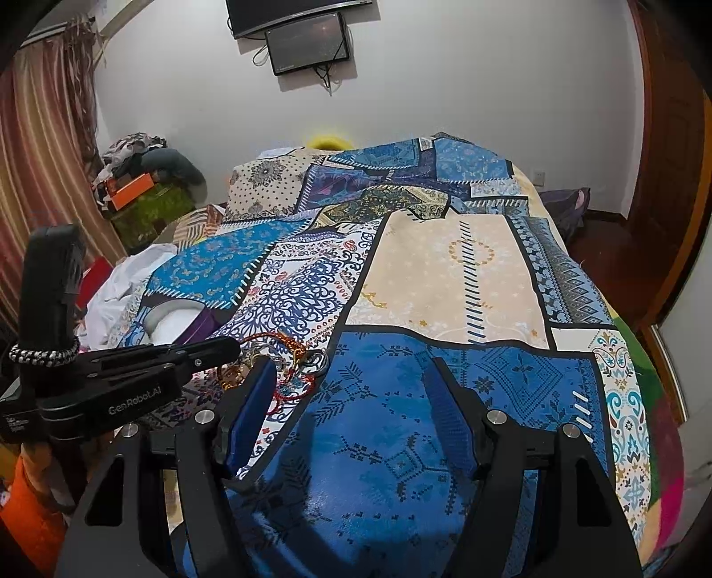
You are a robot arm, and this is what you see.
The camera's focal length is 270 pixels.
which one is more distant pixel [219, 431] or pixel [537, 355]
pixel [537, 355]
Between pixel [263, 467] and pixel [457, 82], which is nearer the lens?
pixel [263, 467]
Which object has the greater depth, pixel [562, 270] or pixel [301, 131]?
pixel [301, 131]
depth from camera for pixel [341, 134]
approx. 1316 mm
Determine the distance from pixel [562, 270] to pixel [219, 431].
approx. 322 mm
